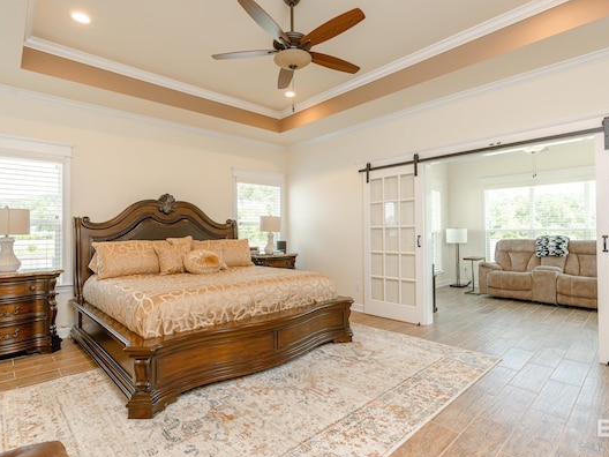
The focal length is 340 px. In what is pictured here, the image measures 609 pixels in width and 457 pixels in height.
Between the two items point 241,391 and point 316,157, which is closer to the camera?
point 241,391

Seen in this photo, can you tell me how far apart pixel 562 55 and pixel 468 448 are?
3353 mm

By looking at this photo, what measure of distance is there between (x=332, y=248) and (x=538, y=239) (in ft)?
12.2

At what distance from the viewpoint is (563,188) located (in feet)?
20.5

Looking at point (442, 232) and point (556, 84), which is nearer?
point (556, 84)

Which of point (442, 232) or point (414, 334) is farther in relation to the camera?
point (442, 232)

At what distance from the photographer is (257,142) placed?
19.3ft

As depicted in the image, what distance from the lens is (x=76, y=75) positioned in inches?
142

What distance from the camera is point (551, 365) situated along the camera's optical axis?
9.96 ft

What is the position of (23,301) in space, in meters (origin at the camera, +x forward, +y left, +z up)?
(3.38, 2.75, -0.72)

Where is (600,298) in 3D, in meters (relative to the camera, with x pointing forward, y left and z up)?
(3.06, -2.71, -0.64)

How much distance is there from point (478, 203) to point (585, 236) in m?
1.93

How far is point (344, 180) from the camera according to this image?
5372 mm

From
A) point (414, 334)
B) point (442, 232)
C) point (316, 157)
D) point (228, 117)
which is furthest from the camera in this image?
point (442, 232)

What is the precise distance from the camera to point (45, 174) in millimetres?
3985

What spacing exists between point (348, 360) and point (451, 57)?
315cm

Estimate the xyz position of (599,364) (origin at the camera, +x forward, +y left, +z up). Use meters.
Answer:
(3.03, -2.67, -1.22)

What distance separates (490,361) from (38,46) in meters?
5.31

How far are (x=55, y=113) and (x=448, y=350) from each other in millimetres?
5127

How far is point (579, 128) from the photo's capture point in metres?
3.13

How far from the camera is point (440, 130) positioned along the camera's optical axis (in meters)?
4.19

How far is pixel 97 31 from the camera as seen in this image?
323 cm

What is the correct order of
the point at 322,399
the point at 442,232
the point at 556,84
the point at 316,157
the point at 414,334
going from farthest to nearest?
the point at 442,232 → the point at 316,157 → the point at 414,334 → the point at 556,84 → the point at 322,399
